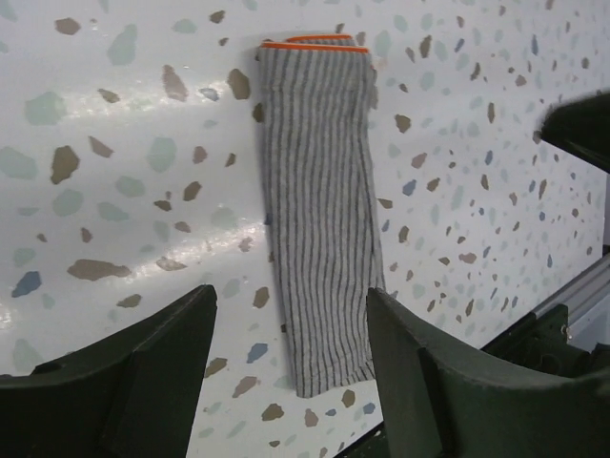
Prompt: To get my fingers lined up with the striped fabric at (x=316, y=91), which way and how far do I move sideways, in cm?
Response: Something like 1.3 centimeters to the right.

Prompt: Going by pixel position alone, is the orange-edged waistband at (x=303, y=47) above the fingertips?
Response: Yes.

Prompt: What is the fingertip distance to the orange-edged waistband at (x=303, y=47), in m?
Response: Looks like 0.163 meters.

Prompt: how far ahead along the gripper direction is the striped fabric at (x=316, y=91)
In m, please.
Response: 0.164 meters ahead.

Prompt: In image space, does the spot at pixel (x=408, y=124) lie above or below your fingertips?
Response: The spot at pixel (x=408, y=124) appears above the fingertips in the picture.

